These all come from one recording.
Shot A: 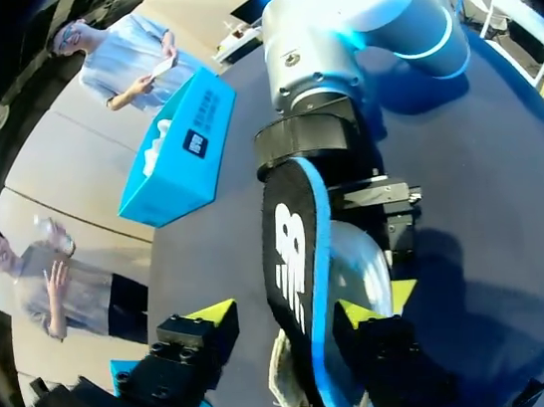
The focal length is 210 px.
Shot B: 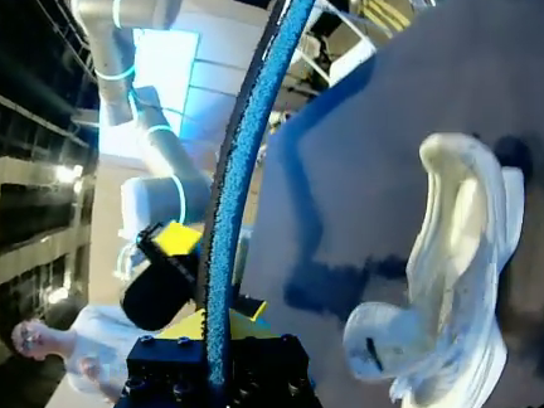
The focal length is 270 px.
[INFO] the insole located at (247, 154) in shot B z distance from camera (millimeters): 65
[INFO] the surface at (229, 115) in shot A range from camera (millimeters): 517
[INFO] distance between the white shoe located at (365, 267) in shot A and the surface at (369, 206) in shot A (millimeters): 46
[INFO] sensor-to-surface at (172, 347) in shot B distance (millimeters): 71
